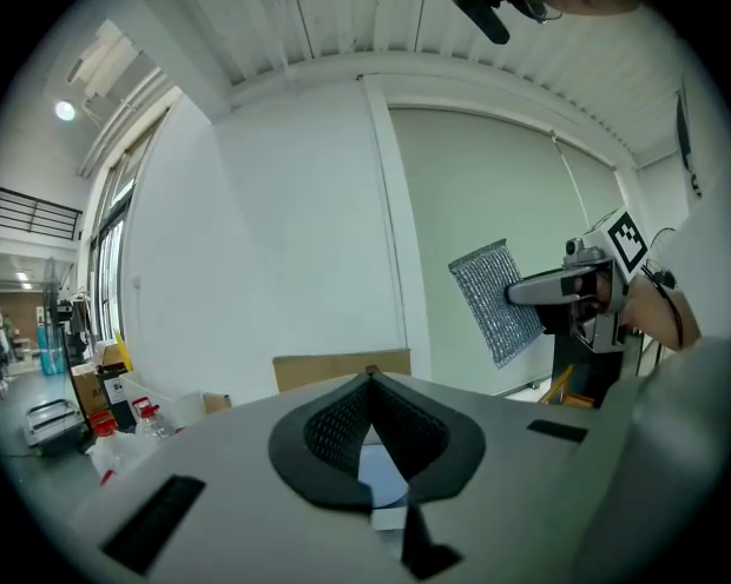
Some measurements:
Prompt: Compute the norm of the vector from the scrubber near <498, 300> to point <243, 249>. Roughly is fine.
Response: 97 cm.

Prompt: How far away from the viewer does the scrubber near <498, 300> sit? Roughly is fine.
Response: 16 cm.

Prompt: How far is point <324, 292> from where the picture was taken? Roughly is fine.
Response: 75 cm.

Prompt: Which object, point <440, 287> or point <243, 249>, has more distance to the camera?
Response: Point <440, 287>.

Prompt: What depth does the camera see point <364, 318> at? Roughly is fine.
Response: 75 cm.

Prompt: Give the depth of point <301, 199> relative to the camera. Roughly is fine.
Response: 75 cm.

